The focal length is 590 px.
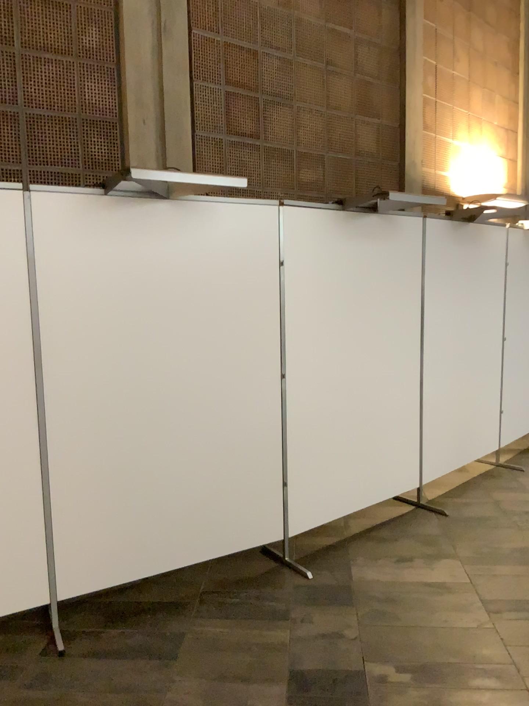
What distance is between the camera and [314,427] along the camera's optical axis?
334cm

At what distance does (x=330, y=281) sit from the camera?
3.32 metres

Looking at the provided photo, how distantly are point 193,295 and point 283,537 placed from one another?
1.45 metres

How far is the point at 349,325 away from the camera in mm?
3453

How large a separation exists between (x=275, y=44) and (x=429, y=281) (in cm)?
174

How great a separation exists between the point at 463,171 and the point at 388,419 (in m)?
2.16

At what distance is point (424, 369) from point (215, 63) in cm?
228

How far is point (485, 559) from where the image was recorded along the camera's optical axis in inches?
127

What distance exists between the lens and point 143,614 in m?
2.75

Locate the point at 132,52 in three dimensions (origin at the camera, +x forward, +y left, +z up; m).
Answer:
(2.82, 0.64, 1.42)

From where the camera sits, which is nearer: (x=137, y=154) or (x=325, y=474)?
(x=137, y=154)

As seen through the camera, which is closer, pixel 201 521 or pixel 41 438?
pixel 41 438

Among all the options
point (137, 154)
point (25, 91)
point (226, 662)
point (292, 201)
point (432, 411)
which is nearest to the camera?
point (226, 662)

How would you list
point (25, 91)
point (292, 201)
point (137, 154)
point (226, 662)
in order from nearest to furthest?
point (226, 662) < point (25, 91) < point (137, 154) < point (292, 201)

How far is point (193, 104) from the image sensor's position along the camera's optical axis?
10.1 ft

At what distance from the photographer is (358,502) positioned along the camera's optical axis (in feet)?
11.9

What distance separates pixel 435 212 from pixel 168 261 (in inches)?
78.7

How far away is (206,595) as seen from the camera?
2.90 meters

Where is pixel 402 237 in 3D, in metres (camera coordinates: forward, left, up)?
(3.72, -0.86, 0.72)

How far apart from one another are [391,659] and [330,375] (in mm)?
1491

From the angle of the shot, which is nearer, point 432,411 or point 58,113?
point 58,113

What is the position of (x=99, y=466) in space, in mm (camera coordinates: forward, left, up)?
(2697, 760, -526)

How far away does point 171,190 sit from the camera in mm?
2824
